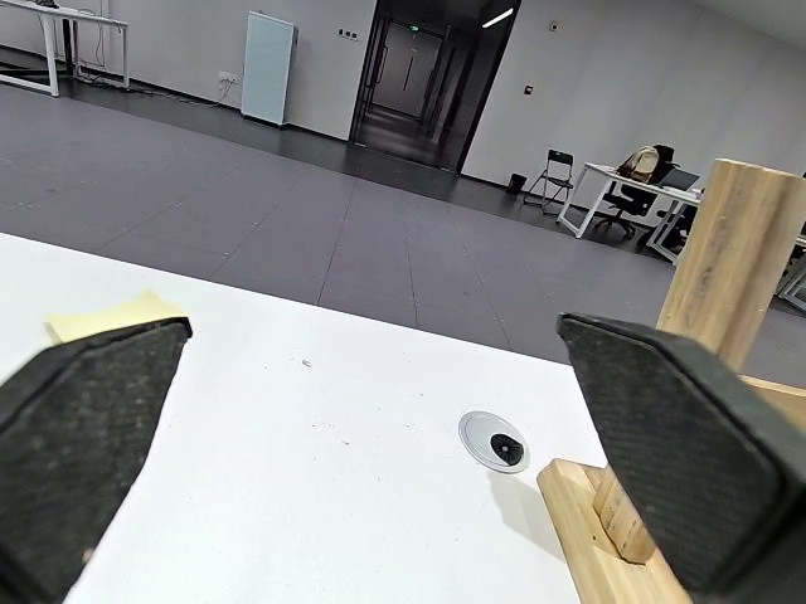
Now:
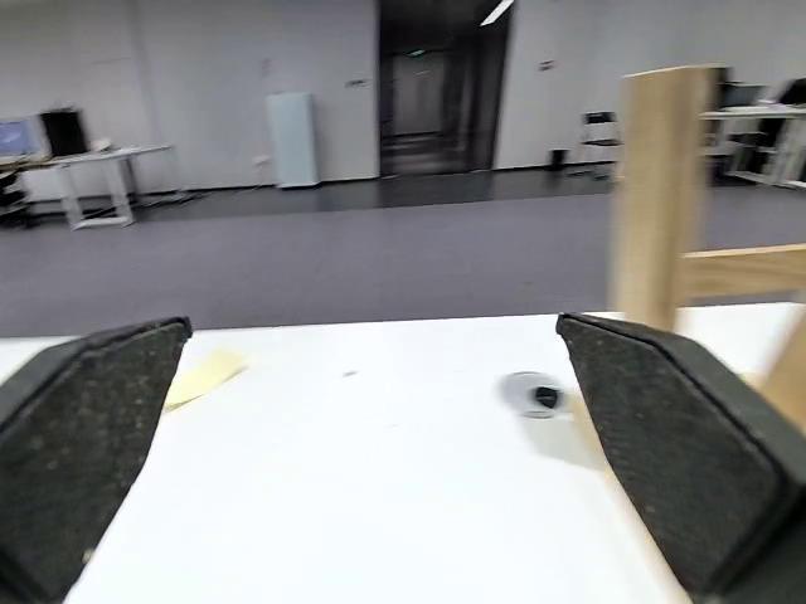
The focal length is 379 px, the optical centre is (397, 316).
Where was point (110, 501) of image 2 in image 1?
on the gripper
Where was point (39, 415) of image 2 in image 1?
on the gripper
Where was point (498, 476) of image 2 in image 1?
[452, 534]
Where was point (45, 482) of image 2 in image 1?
on the gripper
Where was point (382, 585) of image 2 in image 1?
out of view
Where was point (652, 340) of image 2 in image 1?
on the gripper
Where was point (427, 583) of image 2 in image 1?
out of view
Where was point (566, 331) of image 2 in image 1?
on the gripper
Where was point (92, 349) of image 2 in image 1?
on the gripper
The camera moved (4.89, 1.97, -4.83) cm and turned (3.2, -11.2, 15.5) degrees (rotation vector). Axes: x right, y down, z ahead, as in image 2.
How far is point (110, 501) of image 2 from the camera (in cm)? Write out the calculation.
Match in image 1: it moves with the camera, so can't triangulate
Depth by eye ≈ 6.8 cm
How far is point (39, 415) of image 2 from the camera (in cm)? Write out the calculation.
Match in image 1: it moves with the camera, so can't triangulate
Depth by eye ≈ 5.4 cm
